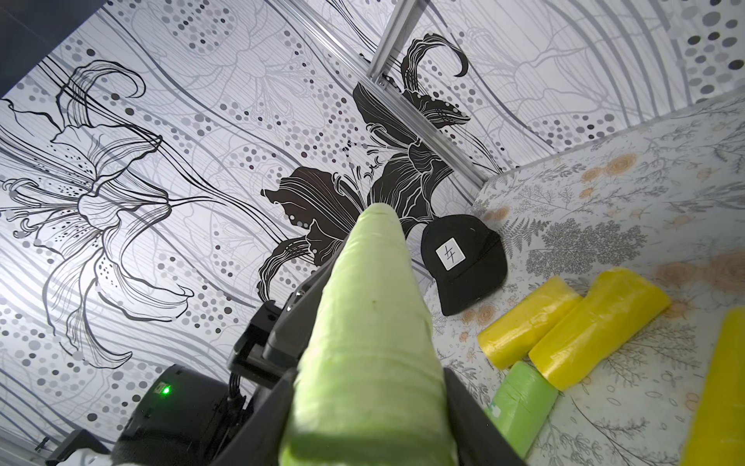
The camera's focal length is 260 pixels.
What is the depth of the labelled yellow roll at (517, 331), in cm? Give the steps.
Physical size ≈ 13.3 cm
Endpoints: (487, 356), (572, 289)
Size in pixels = √((572 - 487)² + (356 - 289)²) = 108 px
Depth = focal length · physical size / size in pixels = 260 · 13.3 / 108 = 32.0 cm
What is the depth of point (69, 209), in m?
0.520
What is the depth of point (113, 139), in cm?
54.6
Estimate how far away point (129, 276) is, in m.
0.546
